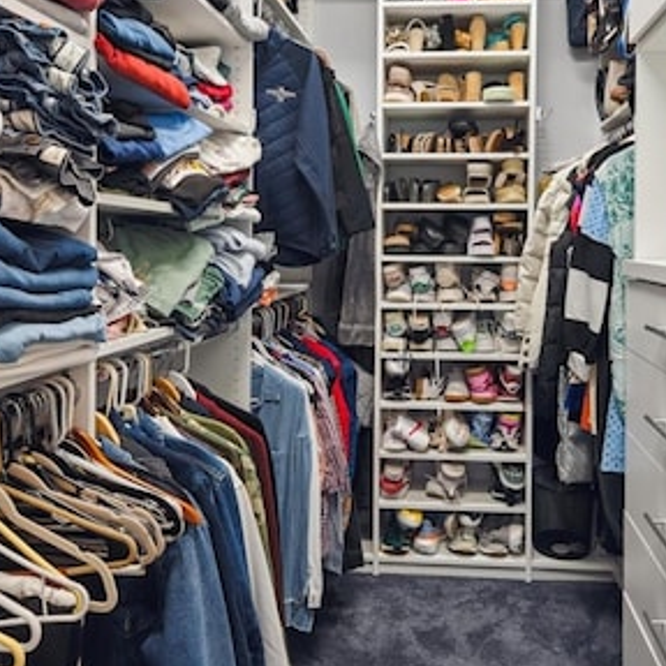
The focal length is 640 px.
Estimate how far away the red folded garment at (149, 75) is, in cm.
106.5
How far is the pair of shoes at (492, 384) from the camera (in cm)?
235.7
